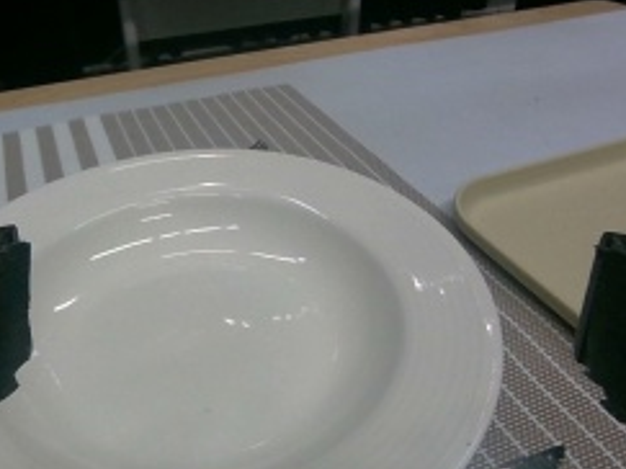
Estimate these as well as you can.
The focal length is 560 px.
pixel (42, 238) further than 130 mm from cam Yes.
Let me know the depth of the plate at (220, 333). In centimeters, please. Around 22.4 cm.
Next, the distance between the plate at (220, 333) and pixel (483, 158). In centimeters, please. Around 21.5 cm.
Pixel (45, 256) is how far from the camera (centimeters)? Around 22.8 cm.
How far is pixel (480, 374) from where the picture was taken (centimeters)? Around 17.9 cm.
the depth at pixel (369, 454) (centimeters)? Around 16.0 cm.
